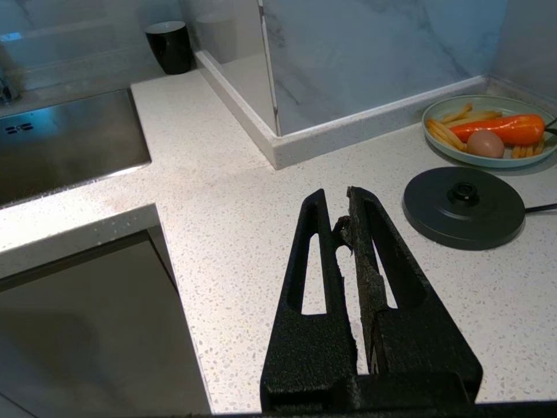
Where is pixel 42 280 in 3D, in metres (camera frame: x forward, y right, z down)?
(0.538, -0.319, 0.098)

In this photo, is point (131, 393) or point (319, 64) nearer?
point (319, 64)

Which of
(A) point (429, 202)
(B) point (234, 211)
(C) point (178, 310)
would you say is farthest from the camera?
(C) point (178, 310)

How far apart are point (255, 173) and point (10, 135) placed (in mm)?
621

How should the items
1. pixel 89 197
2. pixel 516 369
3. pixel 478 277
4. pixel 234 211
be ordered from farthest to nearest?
pixel 89 197 → pixel 234 211 → pixel 478 277 → pixel 516 369

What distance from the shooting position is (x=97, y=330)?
63.1 centimetres

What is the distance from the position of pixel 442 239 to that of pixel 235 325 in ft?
0.769

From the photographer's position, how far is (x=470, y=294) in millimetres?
341

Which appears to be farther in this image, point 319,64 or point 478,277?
point 319,64

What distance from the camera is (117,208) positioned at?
52.6cm

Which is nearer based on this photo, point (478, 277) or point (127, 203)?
point (478, 277)

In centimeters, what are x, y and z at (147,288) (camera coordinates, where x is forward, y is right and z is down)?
(61.5, -20.7, 12.7)

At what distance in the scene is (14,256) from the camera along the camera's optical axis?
499 mm

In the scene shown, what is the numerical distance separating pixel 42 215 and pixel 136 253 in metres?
0.130

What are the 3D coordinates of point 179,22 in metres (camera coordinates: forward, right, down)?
(0.858, -0.219, -0.418)

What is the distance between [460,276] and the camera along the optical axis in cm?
35.8

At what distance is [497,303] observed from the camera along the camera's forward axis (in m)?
0.329

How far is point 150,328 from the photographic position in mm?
677

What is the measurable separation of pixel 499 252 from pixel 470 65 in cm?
36.7

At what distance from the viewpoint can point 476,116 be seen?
1.801ft

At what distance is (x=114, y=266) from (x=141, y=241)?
0.057m

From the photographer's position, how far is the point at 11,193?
891mm

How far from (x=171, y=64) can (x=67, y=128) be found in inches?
10.62
